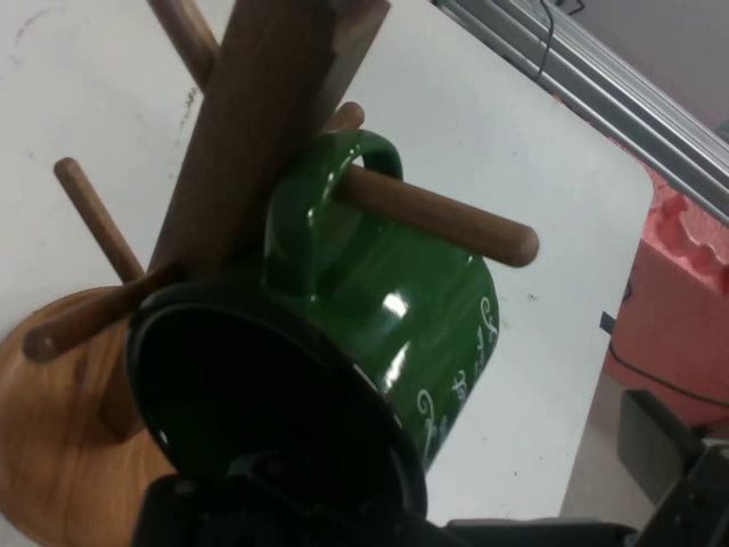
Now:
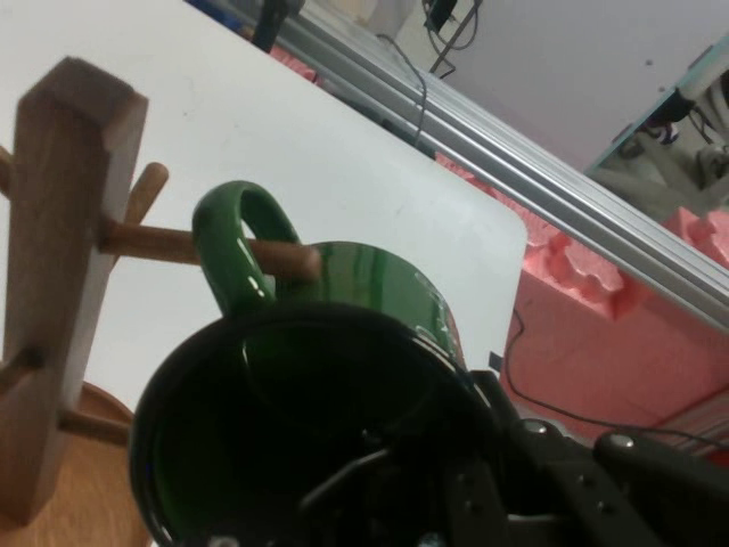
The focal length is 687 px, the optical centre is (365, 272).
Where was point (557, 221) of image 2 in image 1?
[678, 180]
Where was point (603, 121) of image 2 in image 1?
out of view
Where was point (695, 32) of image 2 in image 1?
out of view
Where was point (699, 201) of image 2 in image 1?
out of view
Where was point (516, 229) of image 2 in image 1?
[644, 188]
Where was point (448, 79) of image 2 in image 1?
[576, 16]
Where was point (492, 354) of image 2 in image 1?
[605, 315]
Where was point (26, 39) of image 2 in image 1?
out of view
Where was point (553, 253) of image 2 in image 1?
[665, 217]
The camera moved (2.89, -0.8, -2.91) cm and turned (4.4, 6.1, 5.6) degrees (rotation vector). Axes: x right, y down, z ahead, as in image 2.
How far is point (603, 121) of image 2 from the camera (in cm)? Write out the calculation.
Same point in image 1: out of view, so can't triangulate
Estimated depth ~ 109.9 cm
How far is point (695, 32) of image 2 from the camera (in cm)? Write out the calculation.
Same point in image 1: out of view, so can't triangulate
Estimated depth ~ 98.1 cm
